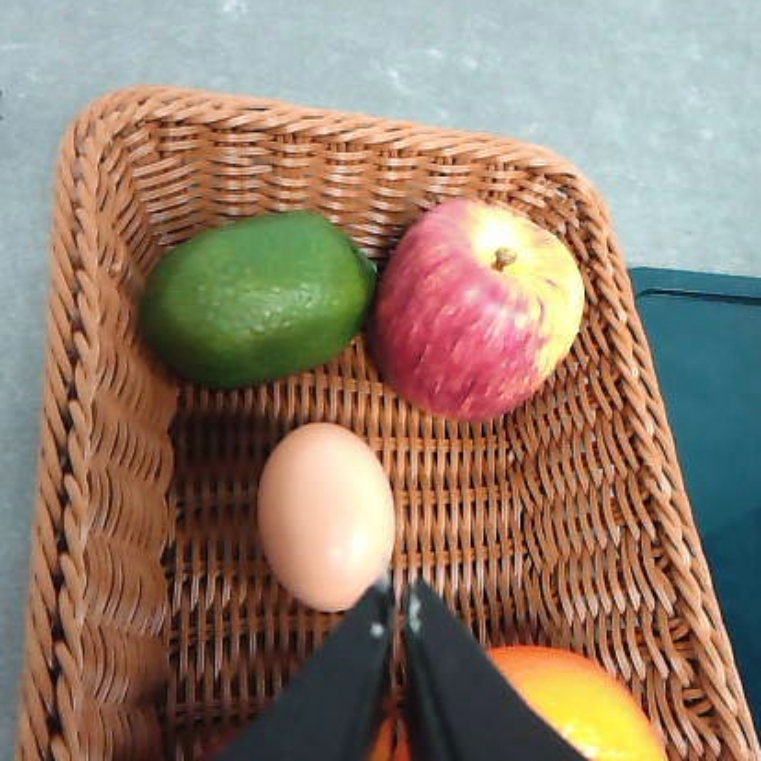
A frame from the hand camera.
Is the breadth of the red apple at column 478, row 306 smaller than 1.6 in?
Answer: No.
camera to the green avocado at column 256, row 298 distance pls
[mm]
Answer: 261 mm.
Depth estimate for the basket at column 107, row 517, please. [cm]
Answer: 23.1 cm.
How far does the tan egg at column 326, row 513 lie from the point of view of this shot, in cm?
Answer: 25.3 cm.
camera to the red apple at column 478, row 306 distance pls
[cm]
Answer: 26.6 cm.
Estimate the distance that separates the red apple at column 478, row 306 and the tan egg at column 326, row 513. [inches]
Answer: 3.2 in.
